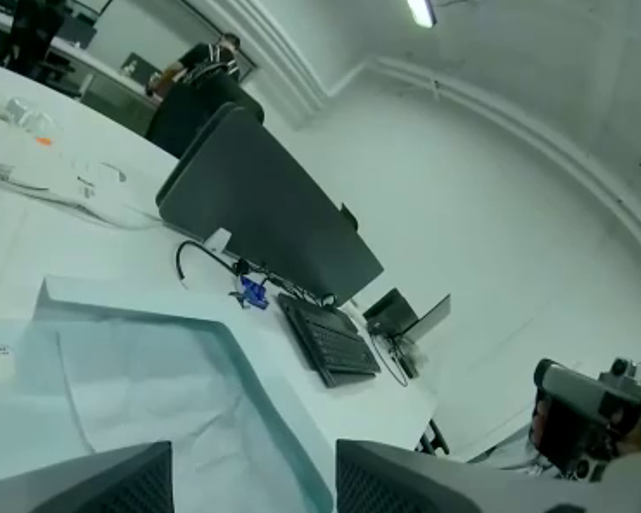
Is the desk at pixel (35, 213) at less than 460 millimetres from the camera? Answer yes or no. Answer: Yes
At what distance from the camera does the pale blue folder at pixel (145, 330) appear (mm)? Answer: 224 millimetres
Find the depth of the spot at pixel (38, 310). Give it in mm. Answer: 131 millimetres
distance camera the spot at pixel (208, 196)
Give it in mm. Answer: 461 millimetres
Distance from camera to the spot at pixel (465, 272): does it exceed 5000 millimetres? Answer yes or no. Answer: No
